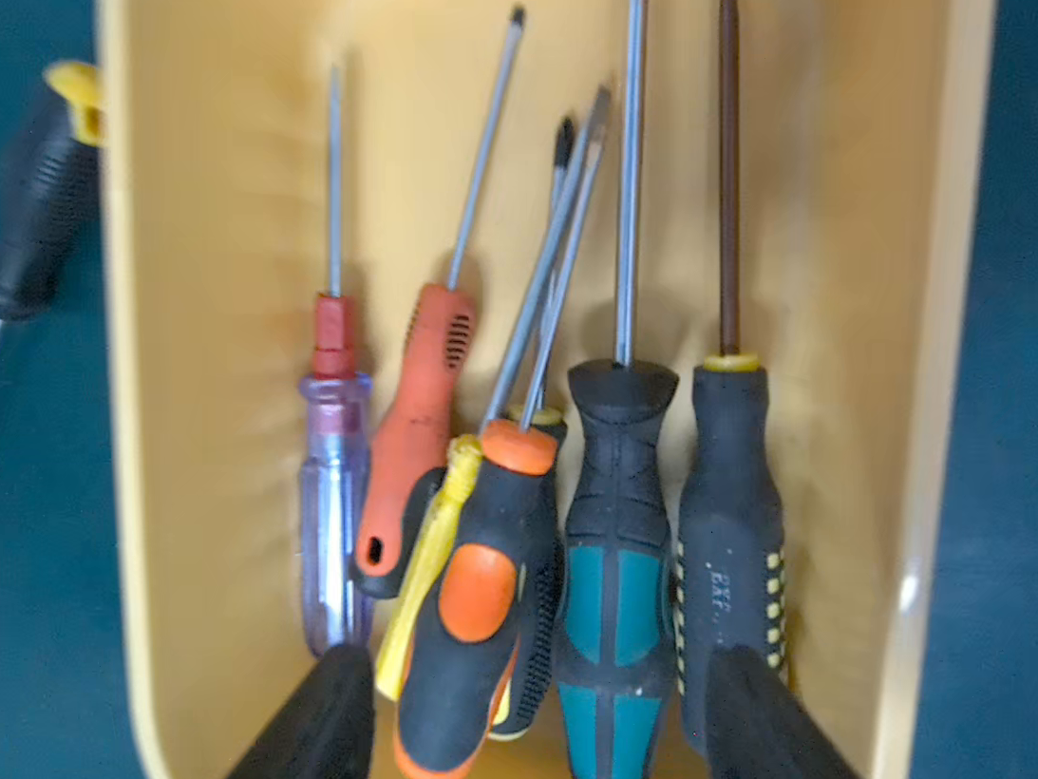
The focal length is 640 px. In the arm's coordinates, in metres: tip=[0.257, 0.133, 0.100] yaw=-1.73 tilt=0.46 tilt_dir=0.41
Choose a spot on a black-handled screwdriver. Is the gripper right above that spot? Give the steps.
Black-handled screwdriver: at (730, 519)
Going straight down, the gripper lands at: (602, 519)
Gap right in the image ≈ 0.031 m
Gap up in the image ≈ 0.002 m
Image right, in the arm's axes = (cos(yaw), sin(yaw)) = (cos(-1.73), sin(-1.73)) = (-0.159, -0.987)
Image up, in the arm's axes = (-sin(yaw), cos(yaw)) = (0.987, -0.159)
Move = gap right × image right + gap up × image up = 0.031 × (-0.159, -0.987) + 0.002 × (0.987, -0.159) = (-0.003, -0.031) m
Goal = tip + move = (0.257, 0.133) + (-0.003, -0.031) = (0.254, 0.102) m
Length of the move = √((-0.003)² + (-0.031)²) = 0.031 m
Lined up (within 0.02 m)? 0.031 ≥ 0.02, so no
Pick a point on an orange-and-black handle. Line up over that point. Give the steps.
Orange-and-black handle: at (464, 641)
Going straight down, the gripper lands at: (602, 519)
Gap right in the image ≈ -0.031 m
Gap up in the image ≈ -0.026 m
Image right, in the arm's axes = (cos(yaw), sin(yaw)) = (cos(-1.73), sin(-1.73)) = (-0.159, -0.987)
Image up, in the arm's axes = (-sin(yaw), cos(yaw)) = (0.987, -0.159)
Move = gap right × image right + gap up × image up = -0.031 × (-0.159, -0.987) + (-0.026) × (0.987, -0.159) = (-0.021, 0.035) m
Goal = tip + move = (0.257, 0.133) + (-0.021, 0.035) = (0.236, 0.168) m
Length of the move = √((-0.021)² + 0.035²) = 0.041 m
Lined up to begin with (within 0.02 m)? 0.041 ≥ 0.02, so no
